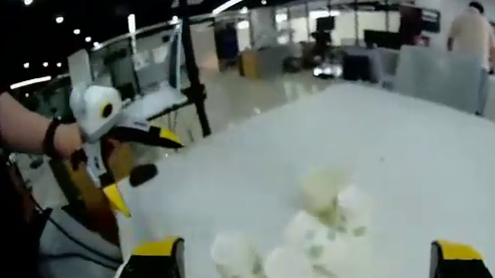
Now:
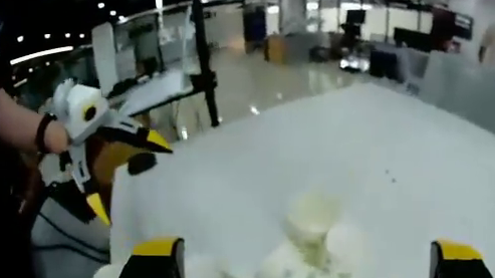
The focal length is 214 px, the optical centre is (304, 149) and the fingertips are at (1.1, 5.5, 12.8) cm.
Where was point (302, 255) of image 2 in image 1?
[318, 219]
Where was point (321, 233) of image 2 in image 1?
[332, 197]
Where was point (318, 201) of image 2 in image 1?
[324, 173]
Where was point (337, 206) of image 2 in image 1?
[341, 175]
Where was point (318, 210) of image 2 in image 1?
[326, 181]
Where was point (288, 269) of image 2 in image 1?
[310, 229]
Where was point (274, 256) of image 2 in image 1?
[293, 223]
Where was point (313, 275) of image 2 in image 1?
[333, 232]
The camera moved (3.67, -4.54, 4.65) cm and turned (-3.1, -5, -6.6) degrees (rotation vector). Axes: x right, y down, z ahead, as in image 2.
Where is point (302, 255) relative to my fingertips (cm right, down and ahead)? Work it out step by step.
In image 1: (318, 219)
Lens distortion: too large to triangulate
Depth by eye ≈ 24.3 cm
Right of the camera ≈ -0.3 cm
Down from the camera ≈ 13.3 cm
From the fingertips = (right, down, depth) − fingertips = (-0.3, 13.3, 24.3) − (1.1, 5.5, 12.8) = (-1.4, 7.8, 11.5) cm
Between the fingers? no
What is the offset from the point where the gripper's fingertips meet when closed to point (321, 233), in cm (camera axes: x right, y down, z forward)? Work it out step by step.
In image 1: (332, 197)
Lens distortion: too large to triangulate
Depth by eye ≈ 24.8 cm
Right of the camera ≈ 2.1 cm
Down from the camera ≈ 10.4 cm
From the fingertips = (right, down, depth) − fingertips = (2.1, 10.4, 24.8) − (1.1, 5.5, 12.8) = (1.0, 4.9, 12.0) cm
Between the fingers? no
